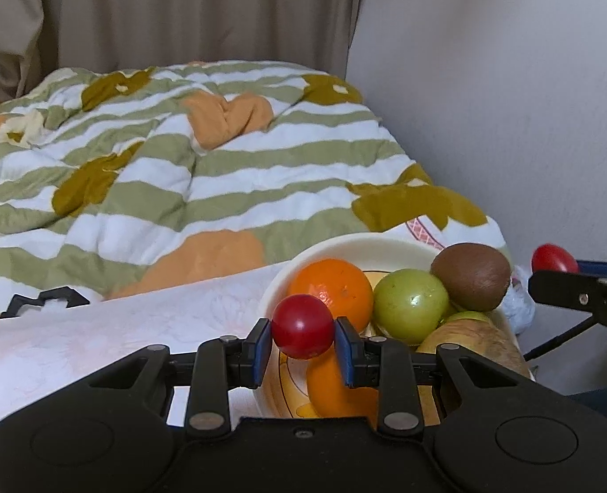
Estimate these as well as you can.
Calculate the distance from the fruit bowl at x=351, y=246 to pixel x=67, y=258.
395mm.
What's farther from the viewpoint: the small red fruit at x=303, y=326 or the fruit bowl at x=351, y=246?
The fruit bowl.
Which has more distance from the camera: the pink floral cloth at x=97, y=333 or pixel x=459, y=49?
Pixel x=459, y=49.
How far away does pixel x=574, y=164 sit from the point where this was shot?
472mm.
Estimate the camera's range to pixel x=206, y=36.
998mm.
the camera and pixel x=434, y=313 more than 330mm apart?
No.
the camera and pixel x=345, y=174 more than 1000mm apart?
No.
